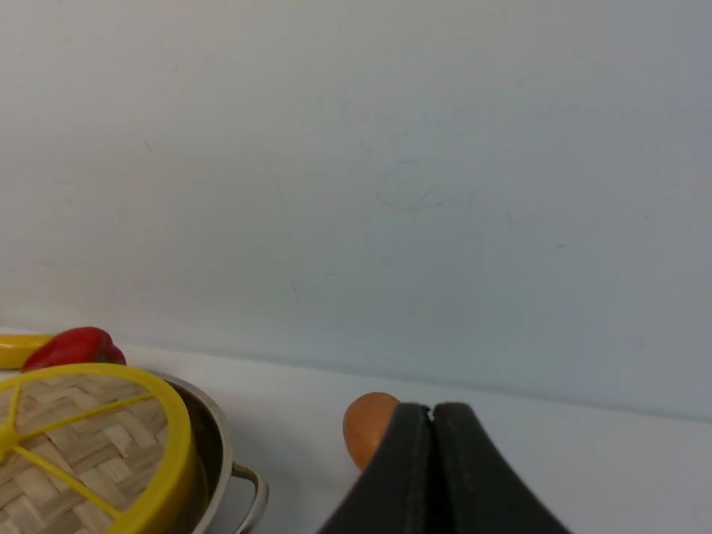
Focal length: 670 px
Measured from the camera, the point at (407, 277) is 0.63 m away.
The depth of the point at (183, 498) is 0.47 m.
In camera coordinates, the point at (380, 491) has a depth of 0.09 m.
